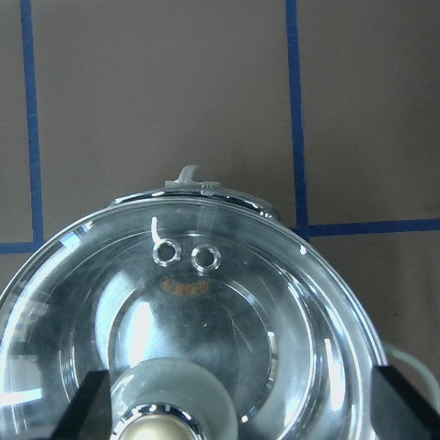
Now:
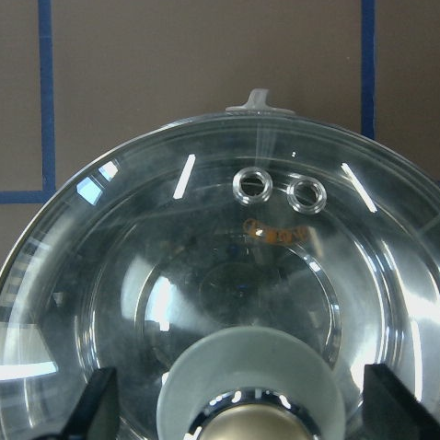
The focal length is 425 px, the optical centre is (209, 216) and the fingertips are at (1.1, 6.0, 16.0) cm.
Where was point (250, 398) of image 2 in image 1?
[162, 410]
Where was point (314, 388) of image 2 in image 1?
[211, 406]
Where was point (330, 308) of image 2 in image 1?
[267, 335]
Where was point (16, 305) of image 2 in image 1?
[4, 339]
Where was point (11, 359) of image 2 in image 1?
[1, 387]
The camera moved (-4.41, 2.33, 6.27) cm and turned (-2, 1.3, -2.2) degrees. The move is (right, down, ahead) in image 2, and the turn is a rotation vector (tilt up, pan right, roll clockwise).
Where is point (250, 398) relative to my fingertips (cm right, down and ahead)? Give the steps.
Same point in image 1: (162, 410)
Lens distortion: small
With the camera's turn undone = (162, 410) rotated by (2, -1.3, 2.2) degrees = (146, 391)
Shift in x = 146 - 250 = -104 px
Pixels from centre = 146 - 209 = -63 px
Depth = (focal length × move right - pixels from centre × move ahead) / shift = (425 × (-4.41) - (-63) × 6.27) / (-104) = (-1874.25 - (-395.01)) / (-104) = -1479.24 / (-104) = 14.2 cm
Right of the camera = (x - centre x) × depth / focal length = (250 - 209) × 14.2 / 425 = 1.4 cm
Down from the camera = (y - centre y) × depth / focal length = (398 - 216) × 14.2 / 425 = 6.1 cm
Offset = (right, down, depth) - fingertips = (1.4, 6.1, 14.2) - (1.1, 6.0, 16.0) = (0.3, 0.1, -1.8) cm
Between the fingers? yes
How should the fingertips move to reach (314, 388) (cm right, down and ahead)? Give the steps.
Same point in image 1: (211, 406)
Lens distortion: small
With the camera's turn undone = (211, 406) rotated by (2, -1.3, 2.2) degrees = (194, 388)
Shift in x = 194 - 314 = -120 px
Pixels from centre = 194 - 209 = -15 px
Depth = (focal length × move right - pixels from centre × move ahead) / shift = (425 × (-4.41) - (-15) × 6.27) / (-120) = (-1874.25 - (-94.05)) / (-120) = -1780.2 / (-120) = 14.8 cm
Right of the camera = (x - centre x) × depth / focal length = (314 - 209) × 14.8 / 425 = 3.7 cm
Down from the camera = (y - centre y) × depth / focal length = (388 - 216) × 14.8 / 425 = 6.0 cm
Offset = (right, down, depth) - fingertips = (3.7, 6.0, 14.8) - (1.1, 6.0, 16.0) = (2.6, 0.0, -1.2) cm
Between the fingers? maybe
